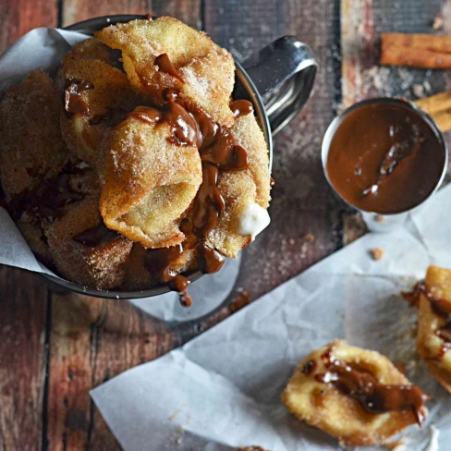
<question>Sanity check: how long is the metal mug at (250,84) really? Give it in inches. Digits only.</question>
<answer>5</answer>
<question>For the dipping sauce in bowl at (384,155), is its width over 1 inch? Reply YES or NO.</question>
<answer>YES</answer>
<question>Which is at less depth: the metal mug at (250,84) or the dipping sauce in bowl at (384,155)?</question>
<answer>metal mug</answer>
